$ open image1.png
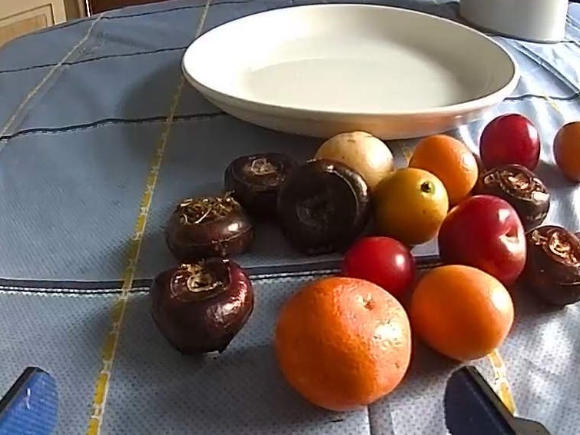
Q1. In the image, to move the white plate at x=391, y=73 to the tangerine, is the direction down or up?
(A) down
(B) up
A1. A

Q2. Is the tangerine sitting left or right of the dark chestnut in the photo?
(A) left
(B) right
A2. A

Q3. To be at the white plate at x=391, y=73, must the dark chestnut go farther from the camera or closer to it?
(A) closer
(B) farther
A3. B

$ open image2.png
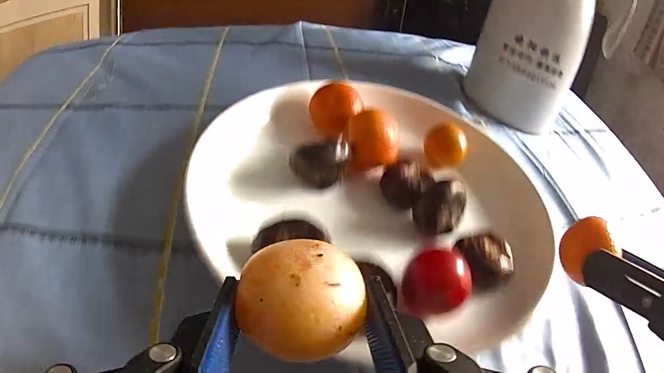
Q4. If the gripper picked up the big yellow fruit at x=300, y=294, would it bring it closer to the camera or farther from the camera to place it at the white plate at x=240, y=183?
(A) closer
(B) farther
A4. B

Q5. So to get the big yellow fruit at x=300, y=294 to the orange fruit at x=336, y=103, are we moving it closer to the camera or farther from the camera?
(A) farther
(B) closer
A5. A

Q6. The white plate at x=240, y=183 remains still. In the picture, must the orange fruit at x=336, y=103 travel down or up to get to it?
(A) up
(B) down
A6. B

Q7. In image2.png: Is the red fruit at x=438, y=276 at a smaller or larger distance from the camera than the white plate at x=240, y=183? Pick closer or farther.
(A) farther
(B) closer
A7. B

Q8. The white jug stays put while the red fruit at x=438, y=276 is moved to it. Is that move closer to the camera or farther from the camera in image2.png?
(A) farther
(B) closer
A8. A

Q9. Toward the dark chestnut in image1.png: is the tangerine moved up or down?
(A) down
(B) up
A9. B

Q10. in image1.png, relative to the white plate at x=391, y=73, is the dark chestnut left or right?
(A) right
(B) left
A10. A

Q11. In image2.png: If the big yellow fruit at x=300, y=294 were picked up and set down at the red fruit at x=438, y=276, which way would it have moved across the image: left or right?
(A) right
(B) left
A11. A

